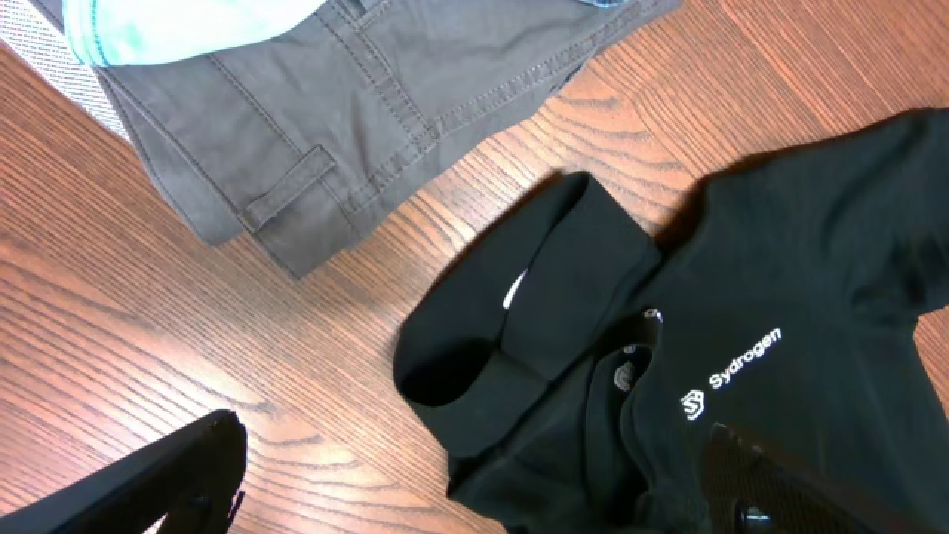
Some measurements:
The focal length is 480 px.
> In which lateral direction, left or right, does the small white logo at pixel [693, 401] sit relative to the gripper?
right
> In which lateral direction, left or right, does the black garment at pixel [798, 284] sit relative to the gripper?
right
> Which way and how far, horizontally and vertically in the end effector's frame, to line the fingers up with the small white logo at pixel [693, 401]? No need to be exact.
15 centimeters to the right, 16 centimeters down
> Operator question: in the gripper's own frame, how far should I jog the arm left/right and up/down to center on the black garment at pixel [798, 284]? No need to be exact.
23 centimeters to the right, 9 centimeters down
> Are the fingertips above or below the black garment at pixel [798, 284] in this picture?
below
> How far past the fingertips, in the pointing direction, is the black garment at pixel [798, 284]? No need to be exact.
~23 centimeters
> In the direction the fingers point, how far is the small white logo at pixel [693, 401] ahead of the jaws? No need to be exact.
~19 centimeters
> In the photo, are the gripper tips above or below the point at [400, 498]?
above
